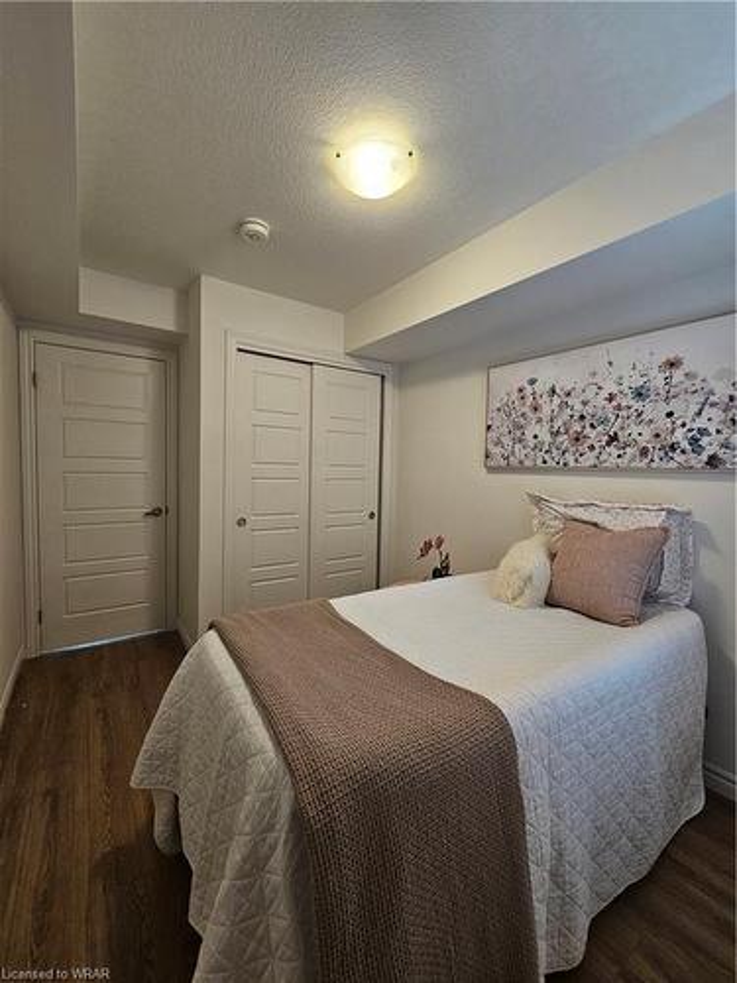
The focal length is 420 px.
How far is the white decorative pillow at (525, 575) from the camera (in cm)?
181.4
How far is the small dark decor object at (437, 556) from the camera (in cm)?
289.3
